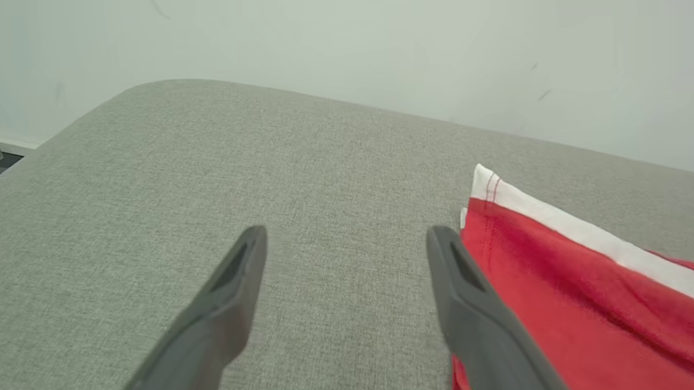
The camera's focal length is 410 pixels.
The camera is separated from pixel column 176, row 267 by 210 mm.
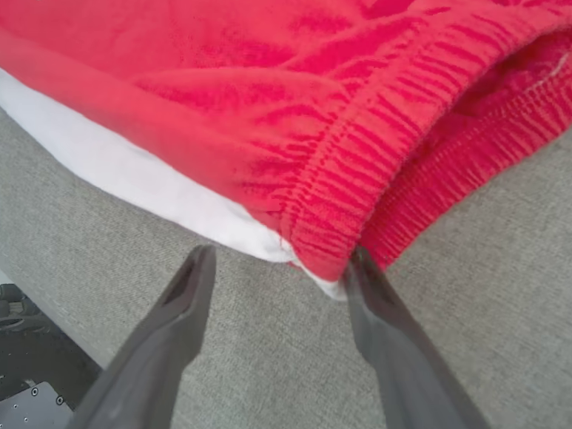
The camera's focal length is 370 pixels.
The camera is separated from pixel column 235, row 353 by 131 mm.
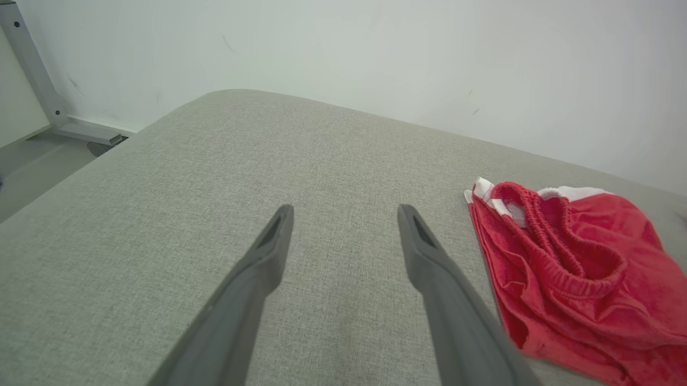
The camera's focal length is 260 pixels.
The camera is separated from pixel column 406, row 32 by 492 mm.
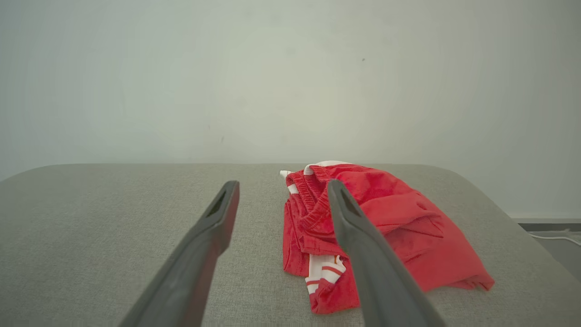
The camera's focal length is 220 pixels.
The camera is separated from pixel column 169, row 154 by 659 mm.
